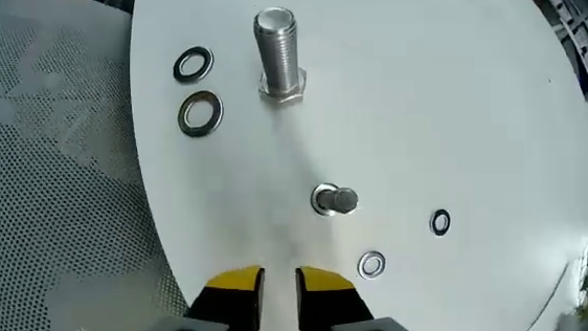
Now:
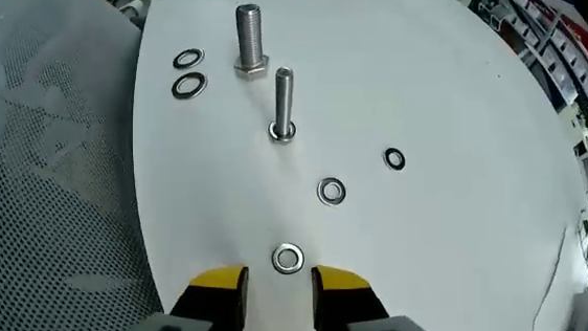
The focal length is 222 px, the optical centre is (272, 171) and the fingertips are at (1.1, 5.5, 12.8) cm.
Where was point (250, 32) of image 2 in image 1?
[282, 56]
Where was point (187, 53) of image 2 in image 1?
[191, 55]
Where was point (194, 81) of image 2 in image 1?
[205, 106]
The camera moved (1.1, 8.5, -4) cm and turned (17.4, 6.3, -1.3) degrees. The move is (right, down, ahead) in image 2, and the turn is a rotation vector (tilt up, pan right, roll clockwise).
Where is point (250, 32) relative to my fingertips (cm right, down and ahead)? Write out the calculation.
Same point in image 1: (282, 56)
Lens distortion: too large to triangulate
Depth ≈ 14.8 cm
Right of the camera ≈ -1.7 cm
Down from the camera ≈ -10.8 cm
Offset = (right, down, depth) - fingertips = (-1.7, -10.8, 14.8) - (1.1, 5.5, 12.8) = (-2.8, -16.3, 2.0) cm
Between the fingers? no
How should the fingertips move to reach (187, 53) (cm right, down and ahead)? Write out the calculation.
Same point in image 1: (191, 55)
Lens distortion: too large to triangulate
Depth ≈ 21.3 cm
Right of the camera ≈ -9.6 cm
Down from the camera ≈ -13.3 cm
Offset = (right, down, depth) - fingertips = (-9.6, -13.3, 21.3) - (1.1, 5.5, 12.8) = (-10.7, -18.8, 8.5) cm
Between the fingers? no
